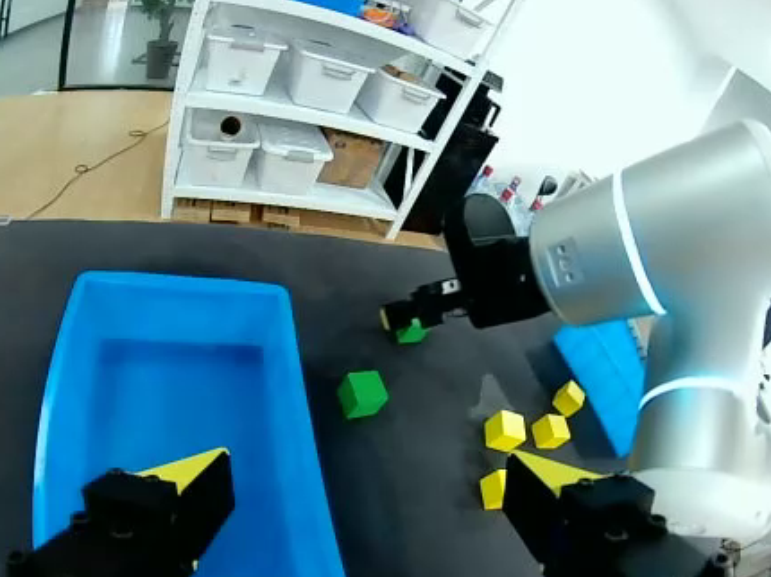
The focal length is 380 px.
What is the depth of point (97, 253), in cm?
32.3
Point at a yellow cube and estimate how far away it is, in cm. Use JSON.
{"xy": [506, 425], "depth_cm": 34.5}
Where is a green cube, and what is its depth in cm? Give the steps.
Location: (363, 395)
Edges: (339, 400), (384, 387)
Span in the image = sqrt((384 - 339)^2 + (400 - 387)^2) = 47 px
True span: about 4.0 cm
Depth = focal length * true span / span in the image = 380 * 4.0 / 47 = 32.3 cm
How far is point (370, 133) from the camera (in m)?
1.431
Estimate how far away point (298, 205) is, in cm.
160.9
